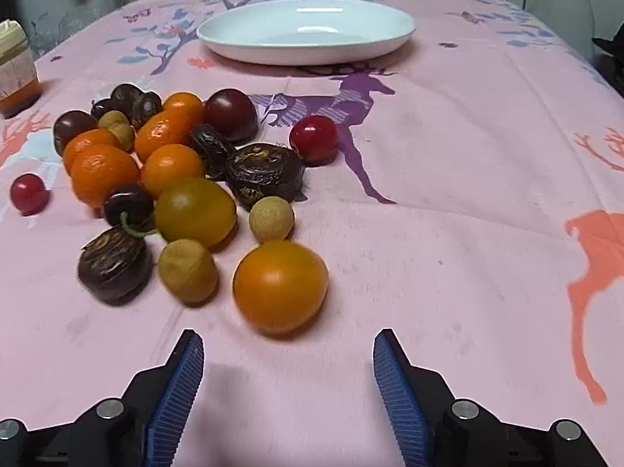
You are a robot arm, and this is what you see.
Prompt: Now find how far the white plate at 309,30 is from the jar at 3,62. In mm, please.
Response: 395

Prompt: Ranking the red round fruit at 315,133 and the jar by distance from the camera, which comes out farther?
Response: jar

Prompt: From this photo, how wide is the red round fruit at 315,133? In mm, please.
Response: 30

